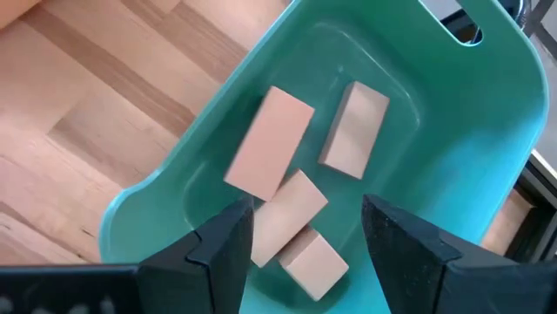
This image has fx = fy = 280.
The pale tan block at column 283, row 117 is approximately 2.9 cm in width.
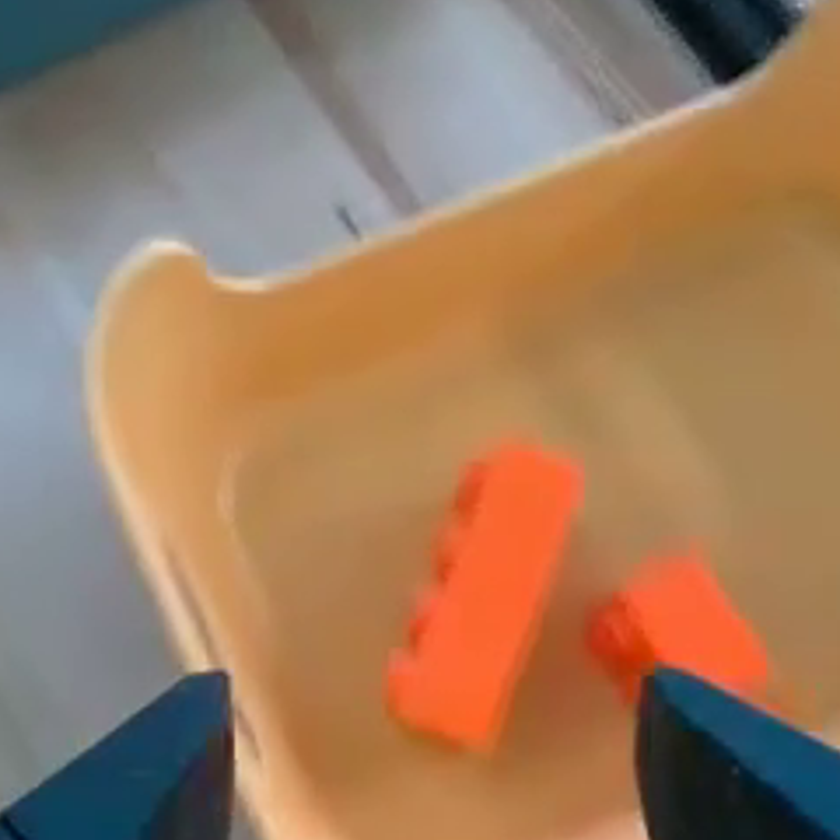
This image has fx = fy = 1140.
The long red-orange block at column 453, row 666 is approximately 2.4 cm in width.
